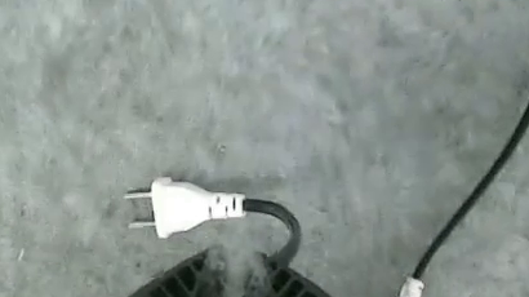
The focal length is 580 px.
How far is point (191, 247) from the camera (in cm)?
26.7
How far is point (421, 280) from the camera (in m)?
0.29
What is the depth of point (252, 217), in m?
0.27
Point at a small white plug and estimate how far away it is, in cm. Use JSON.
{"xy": [182, 205], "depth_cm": 24.9}
